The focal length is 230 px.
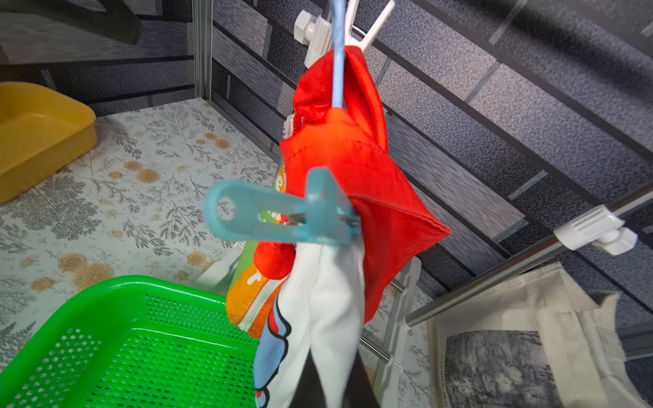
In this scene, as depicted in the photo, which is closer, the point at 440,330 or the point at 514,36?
the point at 514,36

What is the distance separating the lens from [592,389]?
330 mm

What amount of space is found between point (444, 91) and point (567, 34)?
6.70 inches

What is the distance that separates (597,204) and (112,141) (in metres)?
0.990

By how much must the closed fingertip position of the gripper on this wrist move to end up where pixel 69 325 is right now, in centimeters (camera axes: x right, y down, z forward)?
(-30.6, 8.0, 17.2)

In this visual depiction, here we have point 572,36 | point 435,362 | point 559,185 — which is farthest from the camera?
point 435,362

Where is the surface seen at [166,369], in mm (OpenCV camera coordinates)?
(-241, 225, 336)

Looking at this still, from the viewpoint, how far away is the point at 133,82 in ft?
1.982

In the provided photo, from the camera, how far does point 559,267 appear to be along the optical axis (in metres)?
0.363

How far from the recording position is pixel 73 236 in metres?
0.389

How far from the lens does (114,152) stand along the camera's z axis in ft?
1.665

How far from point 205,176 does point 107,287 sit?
0.325m

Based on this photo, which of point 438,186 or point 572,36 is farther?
point 438,186

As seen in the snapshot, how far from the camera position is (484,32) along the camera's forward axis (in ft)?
1.243

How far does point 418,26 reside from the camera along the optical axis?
16.43 inches

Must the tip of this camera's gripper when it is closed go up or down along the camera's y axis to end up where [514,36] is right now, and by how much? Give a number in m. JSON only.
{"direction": "up", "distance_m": 0.303}

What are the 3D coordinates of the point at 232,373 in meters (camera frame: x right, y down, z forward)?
(-0.154, 0.249, 0.362)

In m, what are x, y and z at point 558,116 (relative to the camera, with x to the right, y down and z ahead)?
(0.381, -0.140, 0.379)

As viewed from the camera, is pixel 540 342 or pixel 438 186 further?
pixel 438 186

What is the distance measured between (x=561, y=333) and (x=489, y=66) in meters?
0.415

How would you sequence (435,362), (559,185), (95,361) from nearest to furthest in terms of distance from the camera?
1. (95,361)
2. (559,185)
3. (435,362)

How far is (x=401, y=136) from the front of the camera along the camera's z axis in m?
0.522

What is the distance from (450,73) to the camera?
42.6cm

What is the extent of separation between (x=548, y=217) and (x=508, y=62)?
0.287 metres

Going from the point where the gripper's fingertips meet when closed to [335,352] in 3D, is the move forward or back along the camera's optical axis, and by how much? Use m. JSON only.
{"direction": "back", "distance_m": 0.030}

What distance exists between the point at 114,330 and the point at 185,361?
4.20 inches

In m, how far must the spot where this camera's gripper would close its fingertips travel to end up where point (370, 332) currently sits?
0.459
